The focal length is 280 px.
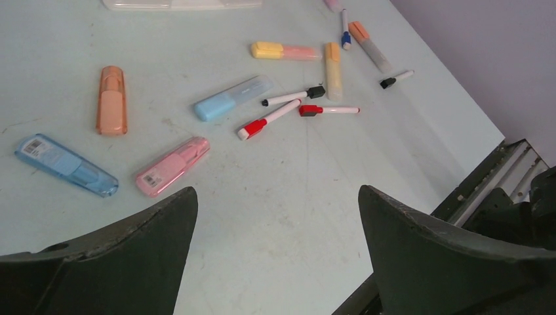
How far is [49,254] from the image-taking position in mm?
64

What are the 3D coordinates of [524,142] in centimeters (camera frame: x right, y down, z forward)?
(53.1, -3.6, 60.3)

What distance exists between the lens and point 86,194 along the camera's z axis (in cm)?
25.2

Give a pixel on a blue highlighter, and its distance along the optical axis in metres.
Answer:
(65, 164), 0.245 metres

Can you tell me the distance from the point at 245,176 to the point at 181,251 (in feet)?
0.642

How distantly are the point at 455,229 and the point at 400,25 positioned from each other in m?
0.660

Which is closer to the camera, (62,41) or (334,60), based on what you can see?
(62,41)

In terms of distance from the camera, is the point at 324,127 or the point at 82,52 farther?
the point at 324,127

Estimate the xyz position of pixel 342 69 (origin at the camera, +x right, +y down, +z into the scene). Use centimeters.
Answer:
(10.7, -15.0, 47.4)

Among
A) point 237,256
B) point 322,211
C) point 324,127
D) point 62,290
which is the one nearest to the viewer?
point 62,290

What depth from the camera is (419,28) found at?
672 mm

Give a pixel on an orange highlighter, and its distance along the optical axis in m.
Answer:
(111, 100), 0.285 m

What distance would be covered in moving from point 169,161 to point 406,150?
1.160 ft

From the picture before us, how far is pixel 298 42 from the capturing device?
46.3cm

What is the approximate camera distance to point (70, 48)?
307 mm

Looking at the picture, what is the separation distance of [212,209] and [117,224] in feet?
0.651

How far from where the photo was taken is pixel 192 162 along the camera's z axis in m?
0.294

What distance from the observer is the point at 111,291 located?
2.92 inches

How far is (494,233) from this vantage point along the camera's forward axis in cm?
39.8

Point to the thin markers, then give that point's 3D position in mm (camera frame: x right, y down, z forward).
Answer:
(268, 119), at (-14, -49, 357)
